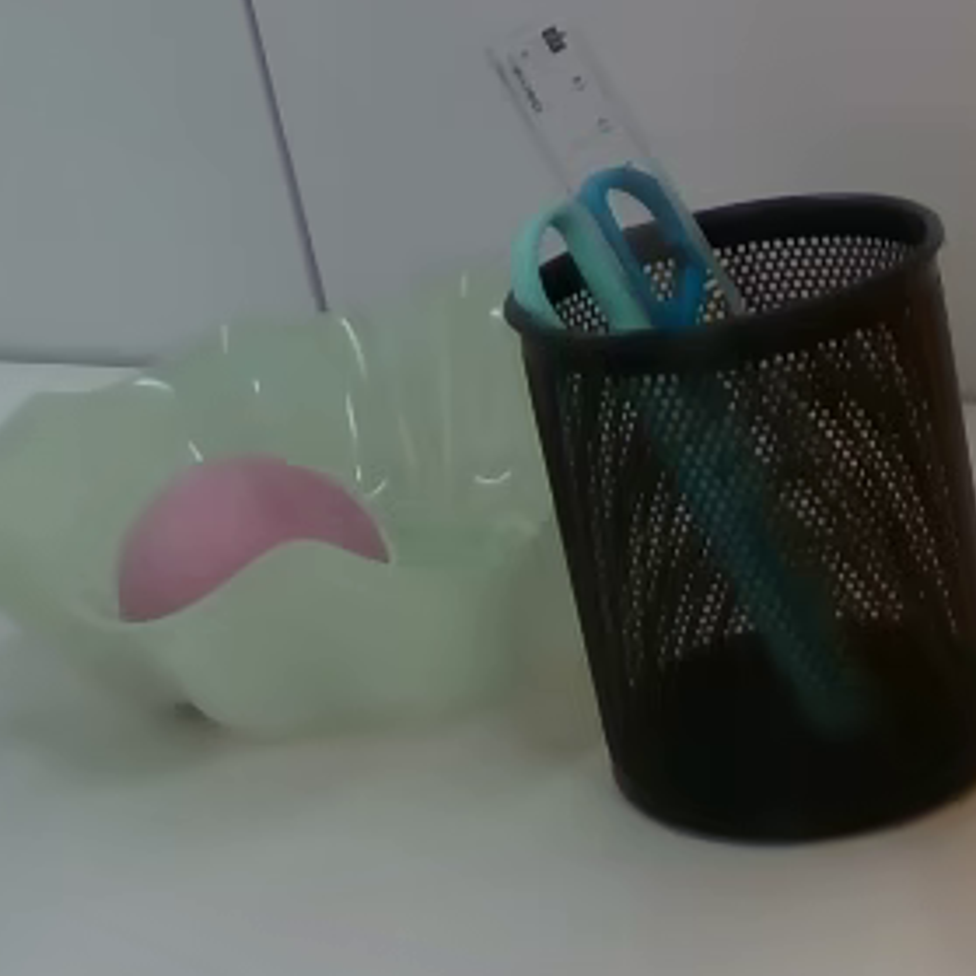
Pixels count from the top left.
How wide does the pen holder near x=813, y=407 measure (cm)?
About 7.7 cm, judging by the image.
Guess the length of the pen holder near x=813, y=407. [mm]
About 132 mm, I think.
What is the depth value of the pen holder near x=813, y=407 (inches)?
14.9 in from the camera.
